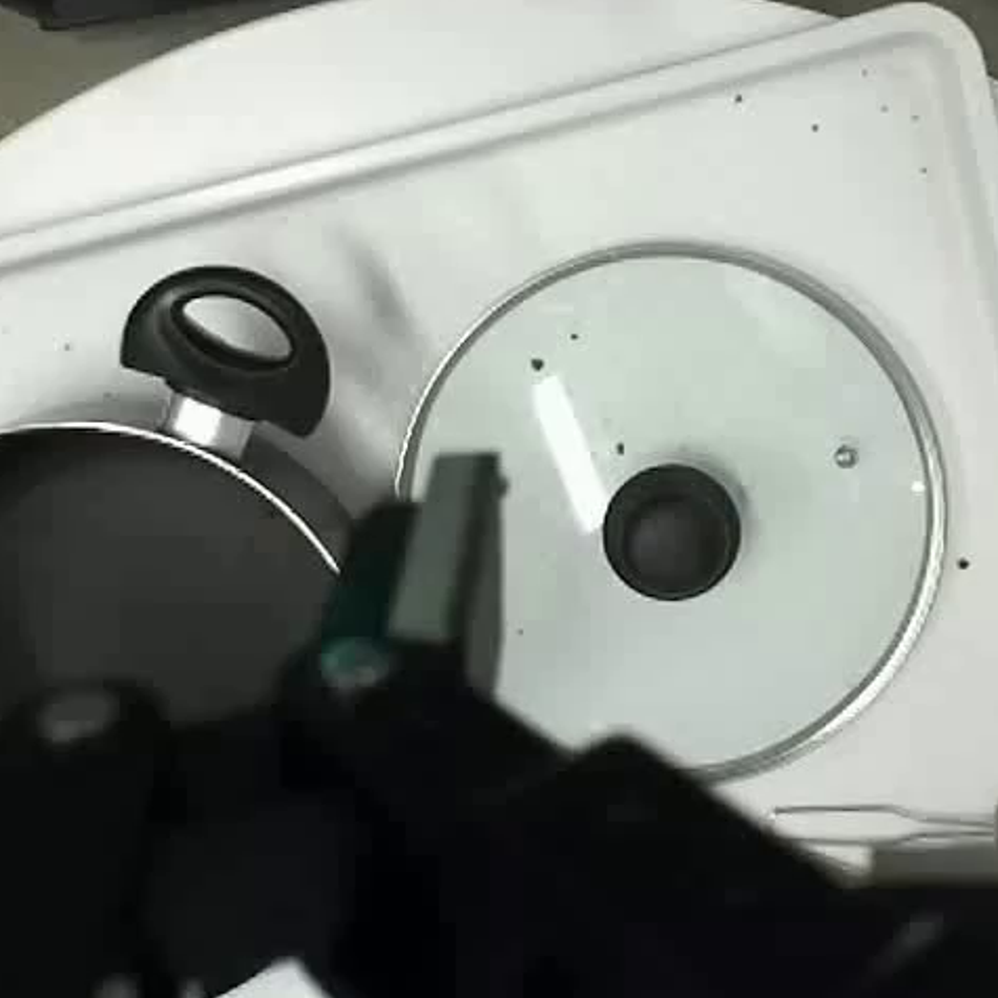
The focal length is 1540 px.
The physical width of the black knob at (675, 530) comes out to 0.059 m.
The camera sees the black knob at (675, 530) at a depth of 0.644 m.
